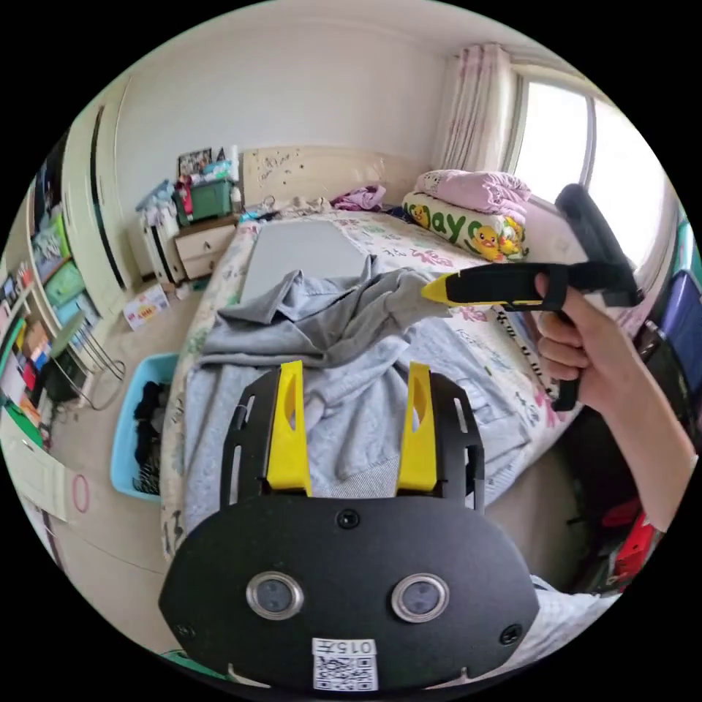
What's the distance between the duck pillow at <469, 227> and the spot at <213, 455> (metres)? Roughly 1.527 meters.
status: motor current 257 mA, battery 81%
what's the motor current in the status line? The motor current is 257 mA.
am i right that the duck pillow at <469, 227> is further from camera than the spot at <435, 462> Yep.
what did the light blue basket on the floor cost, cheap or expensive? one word Unknown
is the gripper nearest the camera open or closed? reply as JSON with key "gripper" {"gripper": "open"}
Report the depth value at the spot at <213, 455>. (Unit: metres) Roughly 0.242 meters.
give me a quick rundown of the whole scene It's a bedroom seen through a fisheye lens, with a patterned bed covered in rumpled gray clothing and some folded bedding by the window. A black and yellow gripper is in the foreground, and a person's hand holds a similar one on the right. Cluttered shelves and a blue basket are on the left.
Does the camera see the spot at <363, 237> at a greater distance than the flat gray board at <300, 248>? Yep.
